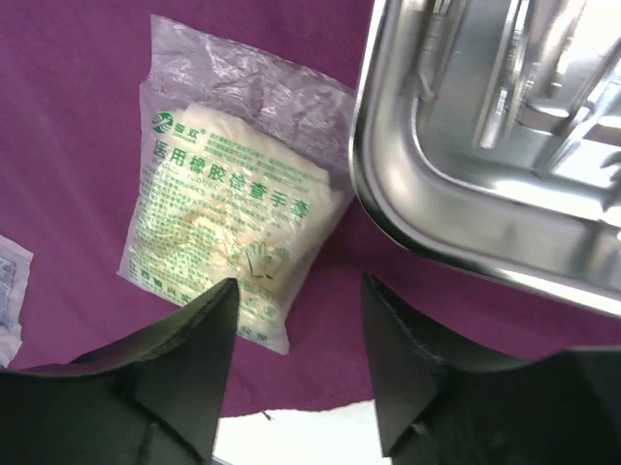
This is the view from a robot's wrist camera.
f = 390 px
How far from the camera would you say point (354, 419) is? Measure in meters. The depth is 0.203m.
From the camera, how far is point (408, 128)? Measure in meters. Around 0.123m.
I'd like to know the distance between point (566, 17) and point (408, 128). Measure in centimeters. Roughly 4.9cm.
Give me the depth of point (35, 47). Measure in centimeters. I'd estimate 17.5cm.
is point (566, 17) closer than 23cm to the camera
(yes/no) yes
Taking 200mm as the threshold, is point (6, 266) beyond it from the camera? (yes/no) yes
